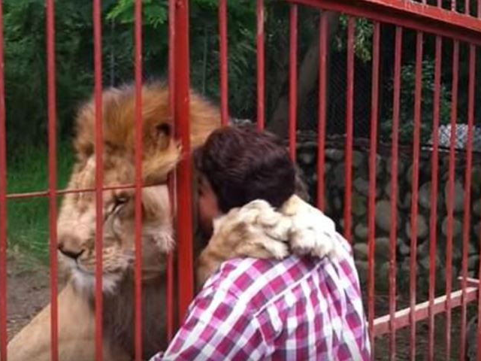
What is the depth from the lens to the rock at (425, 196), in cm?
754.3
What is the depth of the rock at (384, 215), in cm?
769.9
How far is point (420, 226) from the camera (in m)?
7.598
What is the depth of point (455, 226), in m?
7.320
